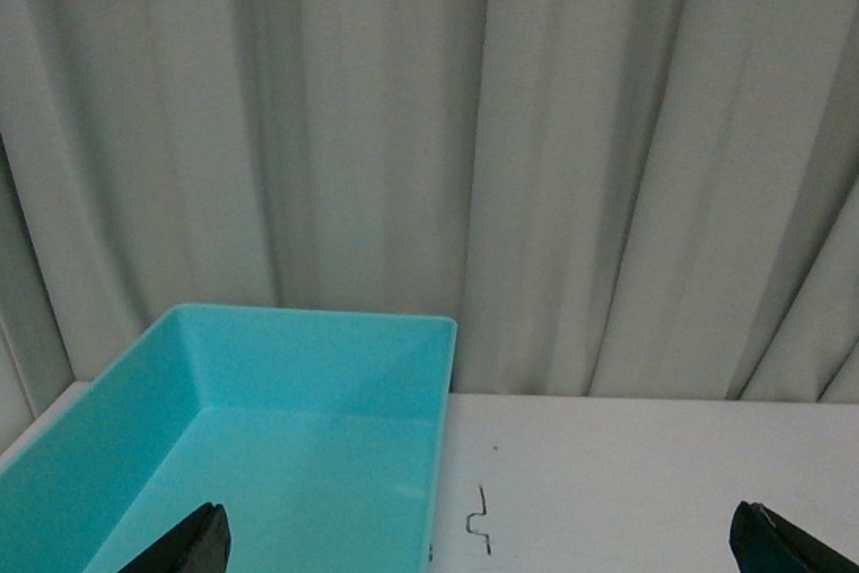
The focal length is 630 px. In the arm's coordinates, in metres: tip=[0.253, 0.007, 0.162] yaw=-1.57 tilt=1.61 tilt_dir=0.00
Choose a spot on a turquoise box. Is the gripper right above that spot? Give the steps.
Turquoise box: at (307, 493)
Spot straight below the gripper: below the picture
Gap right in the picture ≈ -0.084 m
Gap up in the picture ≈ 0.306 m
Picture right, in the arm's axes = (cos(yaw), sin(yaw)) = (cos(-1.57), sin(-1.57)) = (0.001, -1.000)
Picture up, in the arm's axes = (-sin(yaw), cos(yaw)) = (1.000, 0.001)
Move = gap right × picture right + gap up × picture up = -0.084 × (0.001, -1.000) + 0.306 × (1.000, 0.001) = (0.306, 0.084) m
Target = tip + move = (0.253, 0.007) + (0.306, 0.084) = (0.559, 0.091) m
Distance to move = √(0.306² + 0.084²) = 0.317 m
Lined up (within 0.02 m)? 0.317 ≥ 0.02, so no
